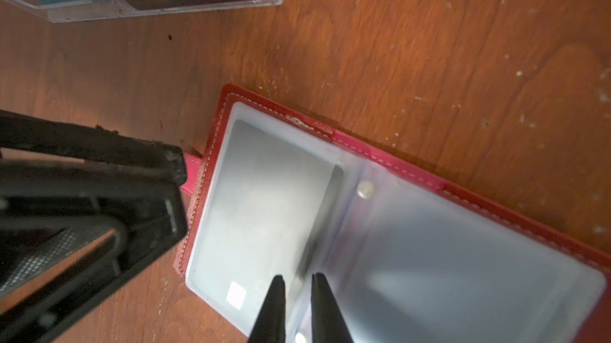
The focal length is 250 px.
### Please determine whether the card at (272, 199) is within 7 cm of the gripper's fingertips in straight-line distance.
Yep.

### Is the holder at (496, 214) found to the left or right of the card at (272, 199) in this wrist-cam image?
Right.

